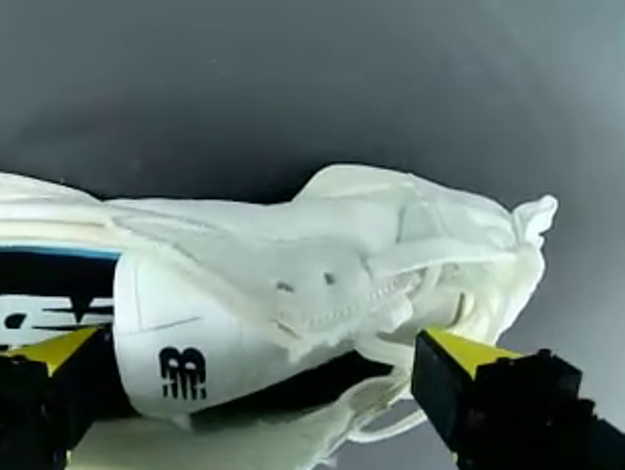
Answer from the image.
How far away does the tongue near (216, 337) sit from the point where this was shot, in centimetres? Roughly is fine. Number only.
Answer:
10
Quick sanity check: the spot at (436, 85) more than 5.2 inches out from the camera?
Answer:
yep
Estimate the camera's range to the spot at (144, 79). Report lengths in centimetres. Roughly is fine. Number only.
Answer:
15
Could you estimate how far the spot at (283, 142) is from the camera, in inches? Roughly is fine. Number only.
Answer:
7
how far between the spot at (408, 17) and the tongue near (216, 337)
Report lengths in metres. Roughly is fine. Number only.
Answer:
0.20
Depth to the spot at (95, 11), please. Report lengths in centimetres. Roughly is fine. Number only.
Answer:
14
